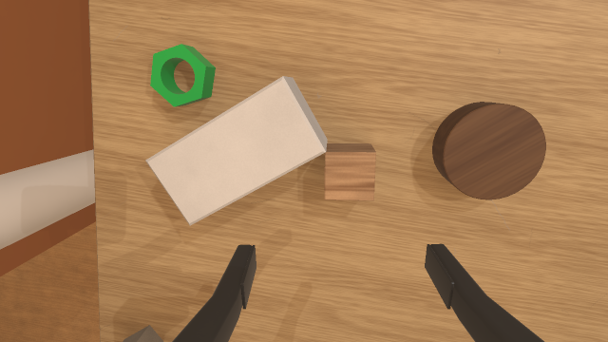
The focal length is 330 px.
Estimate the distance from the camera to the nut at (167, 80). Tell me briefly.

Close to 8 inches.

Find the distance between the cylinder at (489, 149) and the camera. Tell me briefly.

Looks like 7 inches.

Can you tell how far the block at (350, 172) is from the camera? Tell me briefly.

Somewhere near 7 inches.

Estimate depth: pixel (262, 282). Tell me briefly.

The depth is 10 inches.

